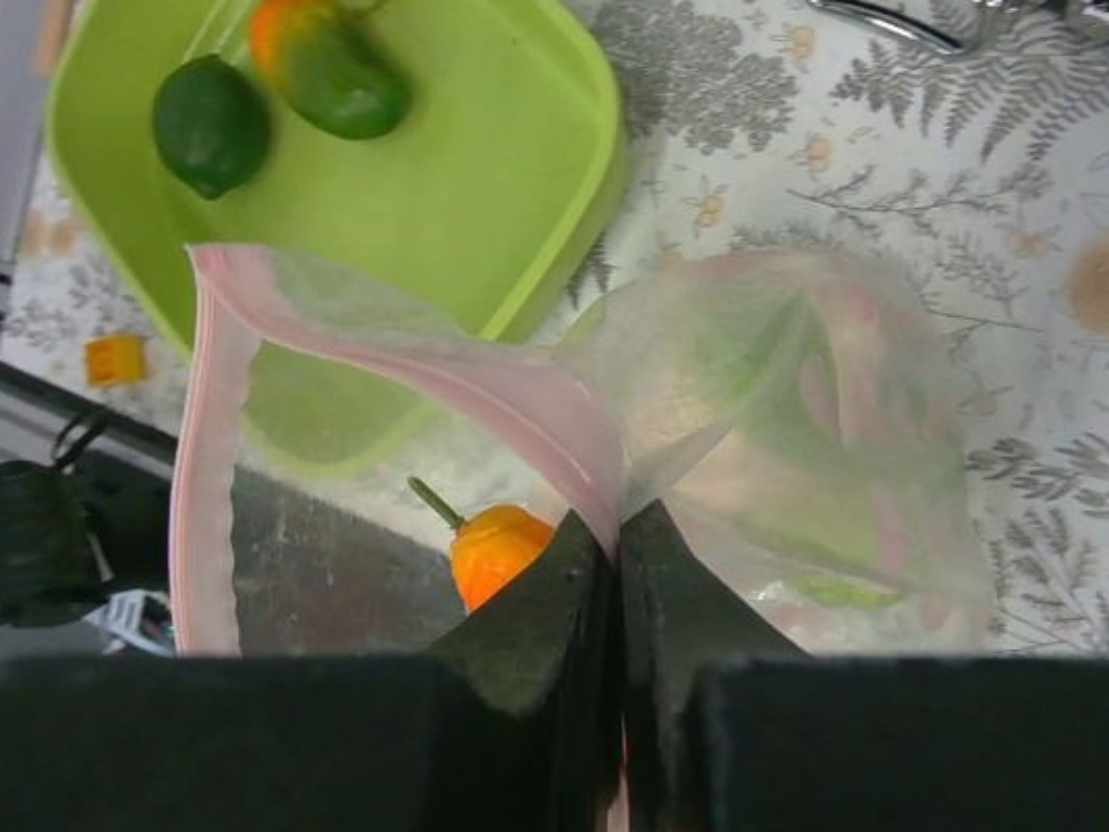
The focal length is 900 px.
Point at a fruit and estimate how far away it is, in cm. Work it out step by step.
Position in the image: (210, 113)
Opposite edges: (168, 168), (251, 84)
Size in pixels = sqrt((251 - 168)^2 + (168 - 84)^2) = 118 px
Physical size ≈ 7.2 cm
Distance = focal length * physical size / size in pixels = 900 * 7.2 / 118 = 54.9 cm
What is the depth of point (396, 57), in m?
0.547
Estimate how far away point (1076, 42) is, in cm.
40.7
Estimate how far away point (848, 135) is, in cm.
44.5
